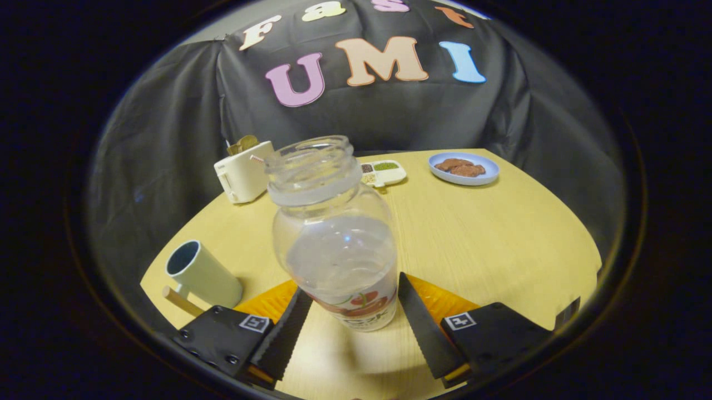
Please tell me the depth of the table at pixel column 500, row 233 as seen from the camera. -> 21 cm
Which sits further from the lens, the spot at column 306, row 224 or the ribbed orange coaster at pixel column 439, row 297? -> The ribbed orange coaster at pixel column 439, row 297
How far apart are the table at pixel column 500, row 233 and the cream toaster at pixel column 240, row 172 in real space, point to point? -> 61 cm
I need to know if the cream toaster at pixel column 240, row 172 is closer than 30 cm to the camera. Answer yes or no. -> No
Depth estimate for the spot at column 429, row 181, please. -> 39 cm
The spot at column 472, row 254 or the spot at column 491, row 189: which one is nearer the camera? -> The spot at column 472, row 254
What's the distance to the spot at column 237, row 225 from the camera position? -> 37 cm
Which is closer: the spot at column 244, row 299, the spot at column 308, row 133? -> The spot at column 244, row 299
